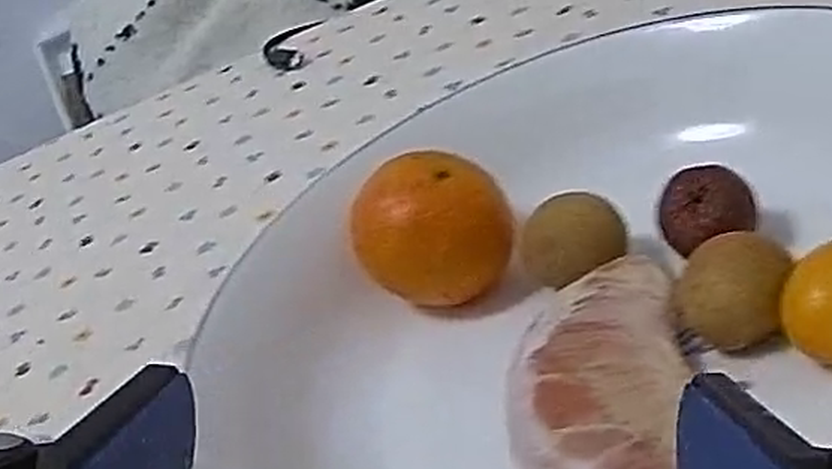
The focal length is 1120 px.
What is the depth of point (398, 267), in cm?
28.8
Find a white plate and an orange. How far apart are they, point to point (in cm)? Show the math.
White plate: at (352, 418), depth ≈ 26.9 cm
Orange: at (427, 222), depth ≈ 28.5 cm
Offset in the image plane ≈ 5.1 cm
Depth offset = 28.5 - 26.9 = 1.6 cm
Distance = sqrt(offset in the image plane^2 + depth offset^2) = sqrt(5.1^2 + 1.6^2) = 5.3 cm
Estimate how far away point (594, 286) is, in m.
0.260
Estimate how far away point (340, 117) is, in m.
0.466
